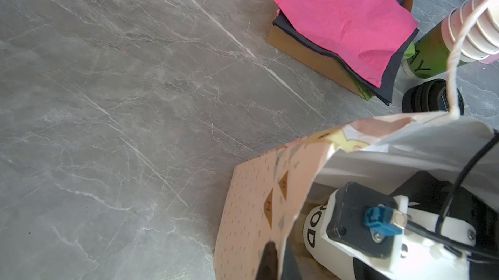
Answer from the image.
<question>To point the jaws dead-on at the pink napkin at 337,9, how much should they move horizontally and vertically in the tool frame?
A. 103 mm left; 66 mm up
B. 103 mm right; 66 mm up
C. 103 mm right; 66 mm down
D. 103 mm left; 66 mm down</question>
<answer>B</answer>
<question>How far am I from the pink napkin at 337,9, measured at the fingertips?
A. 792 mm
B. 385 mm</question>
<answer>B</answer>
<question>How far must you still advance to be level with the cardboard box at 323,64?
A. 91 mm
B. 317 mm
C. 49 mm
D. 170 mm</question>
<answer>B</answer>
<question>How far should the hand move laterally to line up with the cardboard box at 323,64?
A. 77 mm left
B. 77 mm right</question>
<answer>B</answer>
